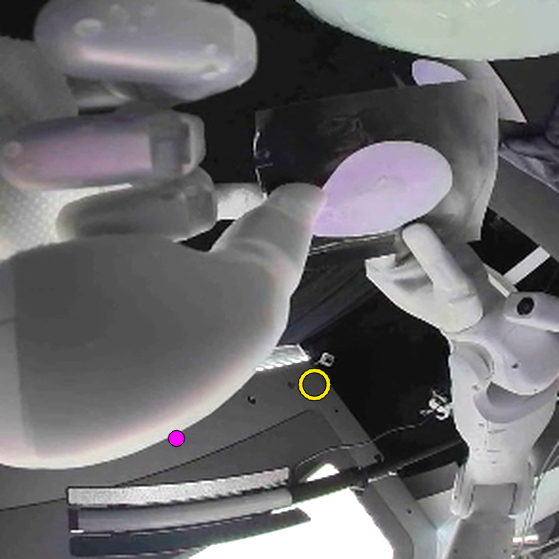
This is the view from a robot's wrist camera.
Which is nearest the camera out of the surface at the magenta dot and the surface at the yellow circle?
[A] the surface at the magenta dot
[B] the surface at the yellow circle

A

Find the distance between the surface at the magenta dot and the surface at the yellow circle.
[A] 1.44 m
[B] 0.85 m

A

